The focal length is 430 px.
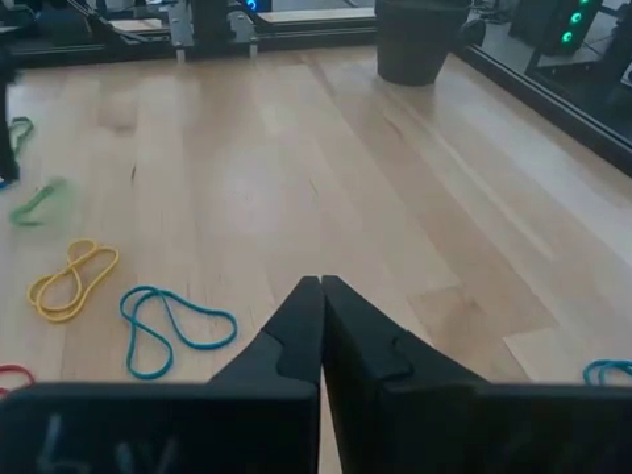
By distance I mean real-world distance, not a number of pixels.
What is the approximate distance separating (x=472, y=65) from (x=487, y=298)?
469 millimetres

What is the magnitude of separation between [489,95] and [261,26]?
35.1cm

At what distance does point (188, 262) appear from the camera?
0.32 metres

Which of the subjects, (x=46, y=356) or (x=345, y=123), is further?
(x=345, y=123)

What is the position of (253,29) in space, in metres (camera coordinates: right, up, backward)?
(-0.095, 0.313, -0.635)

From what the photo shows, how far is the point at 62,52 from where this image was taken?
0.56m

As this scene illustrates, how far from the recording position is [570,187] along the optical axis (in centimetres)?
44.3

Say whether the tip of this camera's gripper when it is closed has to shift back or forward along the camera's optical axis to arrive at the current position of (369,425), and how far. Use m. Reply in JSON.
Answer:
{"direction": "back", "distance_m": 0.042}

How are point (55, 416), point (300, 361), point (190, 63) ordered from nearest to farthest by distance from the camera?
point (55, 416) < point (300, 361) < point (190, 63)

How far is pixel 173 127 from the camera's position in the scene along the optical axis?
1.540ft

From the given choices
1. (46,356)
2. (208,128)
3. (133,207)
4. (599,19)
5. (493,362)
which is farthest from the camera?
(599,19)

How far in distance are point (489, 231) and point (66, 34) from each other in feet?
1.99

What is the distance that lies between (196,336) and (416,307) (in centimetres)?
15.5

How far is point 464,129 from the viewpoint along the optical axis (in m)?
0.52

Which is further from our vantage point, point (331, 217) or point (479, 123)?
point (479, 123)

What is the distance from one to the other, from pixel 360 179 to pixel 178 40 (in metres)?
0.37

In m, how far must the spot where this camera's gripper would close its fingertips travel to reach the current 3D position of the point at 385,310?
0.21

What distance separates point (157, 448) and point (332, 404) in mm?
60

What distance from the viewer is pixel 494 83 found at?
0.62 m

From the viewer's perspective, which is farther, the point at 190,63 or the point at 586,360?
the point at 190,63

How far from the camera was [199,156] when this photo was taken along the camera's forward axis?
1.415ft

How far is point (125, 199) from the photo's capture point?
37.2 centimetres

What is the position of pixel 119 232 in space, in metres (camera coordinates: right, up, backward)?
(-0.163, 0.004, -0.340)

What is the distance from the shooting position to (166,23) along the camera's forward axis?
0.65m

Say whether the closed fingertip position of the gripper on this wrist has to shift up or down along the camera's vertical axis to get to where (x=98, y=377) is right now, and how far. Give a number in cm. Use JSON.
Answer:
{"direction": "down", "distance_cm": 6.7}

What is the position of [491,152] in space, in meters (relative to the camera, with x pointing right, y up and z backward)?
(0.190, 0.093, -0.482)

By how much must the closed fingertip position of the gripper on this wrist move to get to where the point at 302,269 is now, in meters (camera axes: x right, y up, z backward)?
(-0.012, -0.007, -0.219)
